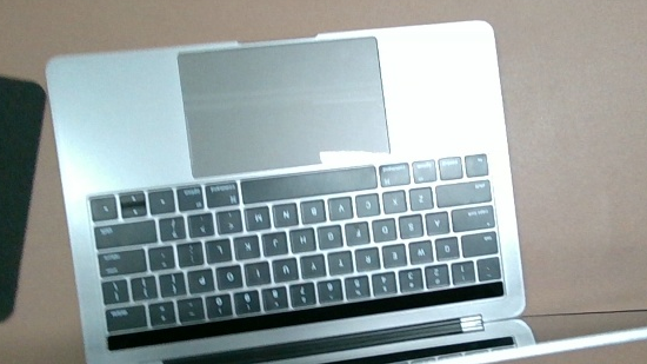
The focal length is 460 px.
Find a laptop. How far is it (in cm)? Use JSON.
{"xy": [287, 205], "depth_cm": 30.9}
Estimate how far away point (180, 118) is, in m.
0.30
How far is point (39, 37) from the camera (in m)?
0.30
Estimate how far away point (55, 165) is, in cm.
30.2
